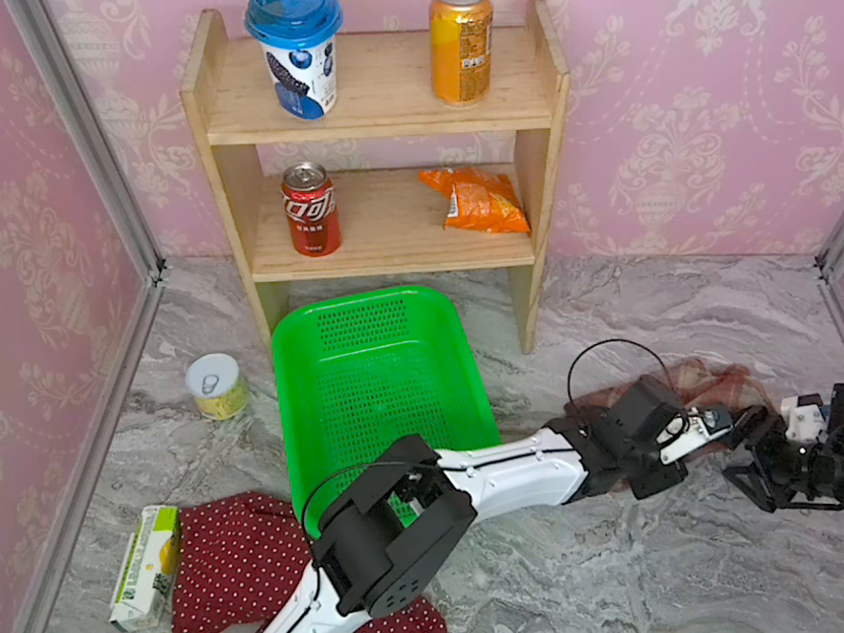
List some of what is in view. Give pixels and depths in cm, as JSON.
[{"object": "blue lidded cup", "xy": [295, 26], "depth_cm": 69.0}, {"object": "red cola can", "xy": [309, 192], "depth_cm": 85.9}, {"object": "orange snack bag", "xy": [479, 200], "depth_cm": 91.9}, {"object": "orange soda can", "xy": [463, 12], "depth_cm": 70.3}, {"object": "green white carton box", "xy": [144, 579], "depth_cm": 84.2}, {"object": "small yellow tin can", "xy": [217, 385], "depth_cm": 100.3}]
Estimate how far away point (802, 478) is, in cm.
80.0
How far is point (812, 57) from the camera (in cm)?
97.0
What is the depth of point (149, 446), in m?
1.008
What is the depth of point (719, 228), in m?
1.214
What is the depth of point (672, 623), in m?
0.850
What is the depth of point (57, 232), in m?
0.997
